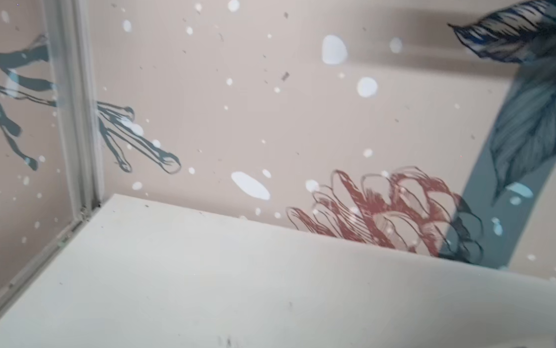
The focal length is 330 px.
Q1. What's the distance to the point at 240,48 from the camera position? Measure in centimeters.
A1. The estimated depth of the point at 240,48 from the camera is 45.1 cm.

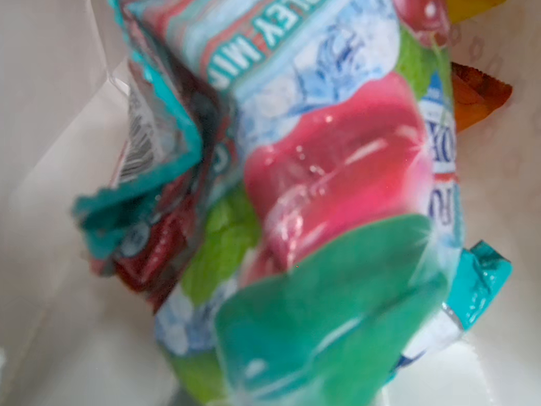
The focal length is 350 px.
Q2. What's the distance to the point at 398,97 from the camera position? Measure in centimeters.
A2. The estimated depth of the point at 398,97 from the camera is 5.8 cm.

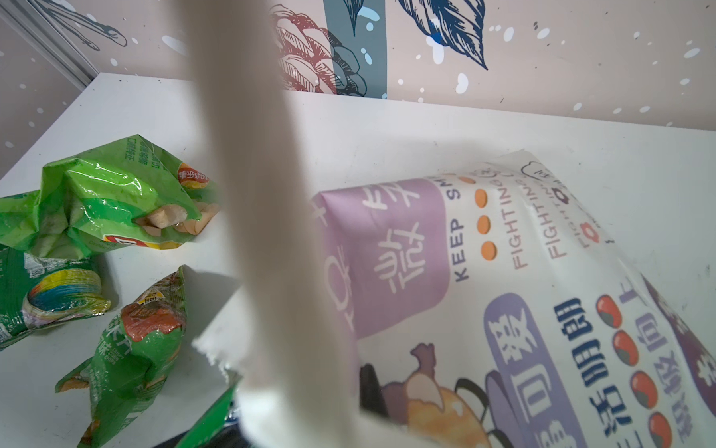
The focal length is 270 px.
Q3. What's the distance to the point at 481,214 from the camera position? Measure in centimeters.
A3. The estimated depth of the point at 481,214 from the camera is 15.1 cm.

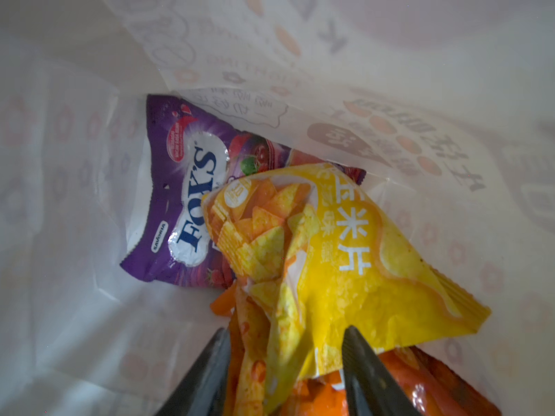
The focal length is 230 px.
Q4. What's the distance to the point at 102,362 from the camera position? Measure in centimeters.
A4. The estimated depth of the point at 102,362 from the camera is 14.6 cm.

